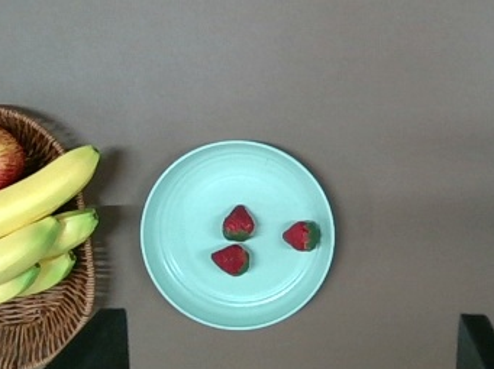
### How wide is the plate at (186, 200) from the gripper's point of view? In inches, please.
7.9in

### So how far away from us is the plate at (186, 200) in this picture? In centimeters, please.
58.8cm

